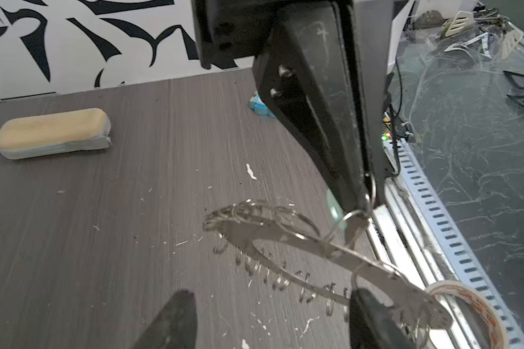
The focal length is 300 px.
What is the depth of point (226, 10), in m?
0.10
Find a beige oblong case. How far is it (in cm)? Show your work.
Pixel: (70, 131)
Endpoints: (50, 114), (55, 153)
Apparent span = √((55 - 50)² + (153 - 114)²) = 39 px
Physical span ≈ 7.0 cm
Distance = focal length · physical span / apparent span = 300 · 7.0 / 39 = 53.8 cm
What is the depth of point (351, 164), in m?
0.11
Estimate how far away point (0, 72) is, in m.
0.66
